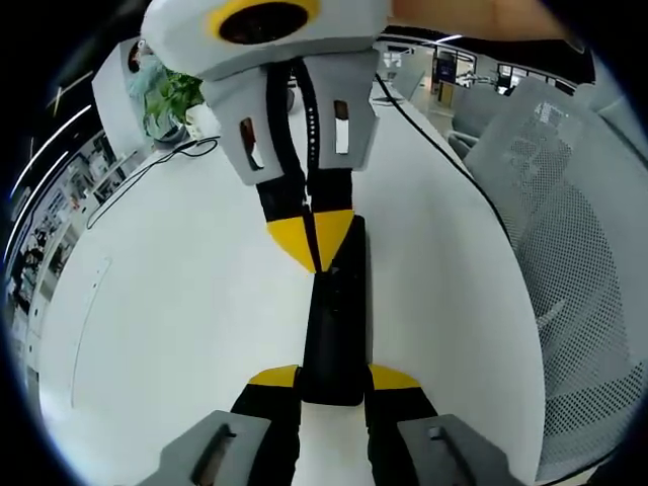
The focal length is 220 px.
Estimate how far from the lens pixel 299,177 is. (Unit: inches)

Approximately 4.3 in.

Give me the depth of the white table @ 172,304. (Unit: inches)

6.5 in from the camera.

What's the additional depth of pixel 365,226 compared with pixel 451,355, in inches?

2.6 in farther.

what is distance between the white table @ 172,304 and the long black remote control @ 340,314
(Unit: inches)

Looks like 6.6 in.

